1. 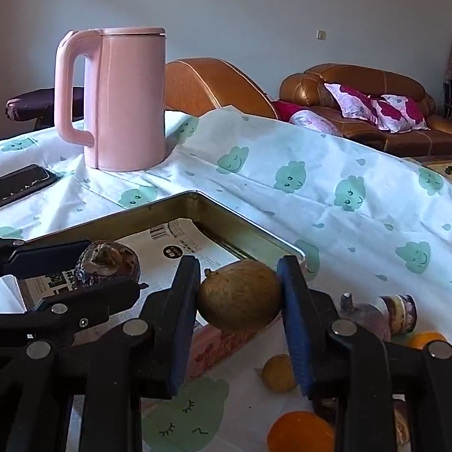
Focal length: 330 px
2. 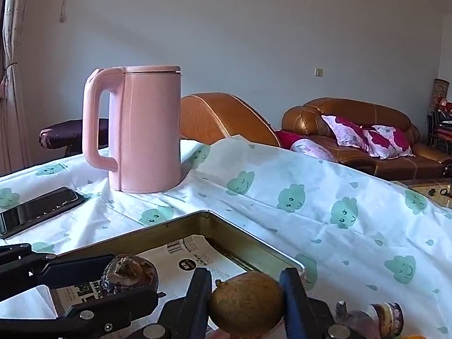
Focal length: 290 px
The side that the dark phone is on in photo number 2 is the left.
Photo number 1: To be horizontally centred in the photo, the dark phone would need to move right.
